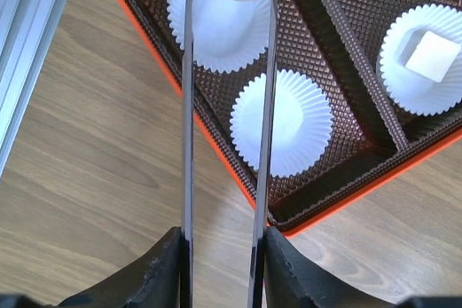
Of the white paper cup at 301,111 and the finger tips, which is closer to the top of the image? The white paper cup at 301,111 is nearer the top of the image than the finger tips.
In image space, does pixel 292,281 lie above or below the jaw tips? Pixel 292,281 appears below the jaw tips in the picture.
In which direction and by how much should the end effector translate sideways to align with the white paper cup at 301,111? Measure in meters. Close to 0.053 meters right.
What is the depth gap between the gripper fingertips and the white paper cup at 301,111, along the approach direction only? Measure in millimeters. It's 112 millimeters.
